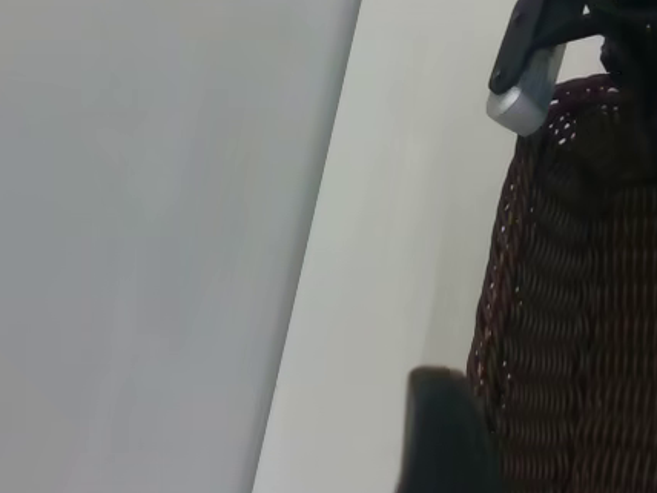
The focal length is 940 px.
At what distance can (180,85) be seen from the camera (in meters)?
0.656

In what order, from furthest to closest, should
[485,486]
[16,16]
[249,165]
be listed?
[249,165]
[16,16]
[485,486]

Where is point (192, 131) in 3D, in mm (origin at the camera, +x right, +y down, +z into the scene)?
(-98, -83, 671)

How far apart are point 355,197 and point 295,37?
0.142 m

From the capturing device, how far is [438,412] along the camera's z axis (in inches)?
4.47

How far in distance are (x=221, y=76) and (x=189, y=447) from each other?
0.279m

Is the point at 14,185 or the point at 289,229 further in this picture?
the point at 289,229

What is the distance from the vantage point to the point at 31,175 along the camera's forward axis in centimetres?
55.7

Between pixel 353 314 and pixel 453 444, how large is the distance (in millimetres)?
658

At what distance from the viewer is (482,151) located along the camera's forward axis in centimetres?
74.0

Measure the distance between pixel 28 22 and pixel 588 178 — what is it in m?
0.369

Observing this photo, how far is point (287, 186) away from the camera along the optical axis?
775 mm

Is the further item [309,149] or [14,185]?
[309,149]

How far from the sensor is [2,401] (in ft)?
1.829

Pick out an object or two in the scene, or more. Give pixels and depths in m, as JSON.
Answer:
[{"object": "black basket", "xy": [645, 350], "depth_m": 0.596}]

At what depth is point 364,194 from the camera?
78.9cm

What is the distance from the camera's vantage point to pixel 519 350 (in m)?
0.595

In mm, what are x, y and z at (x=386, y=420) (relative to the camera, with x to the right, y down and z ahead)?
(43, 132, 721)
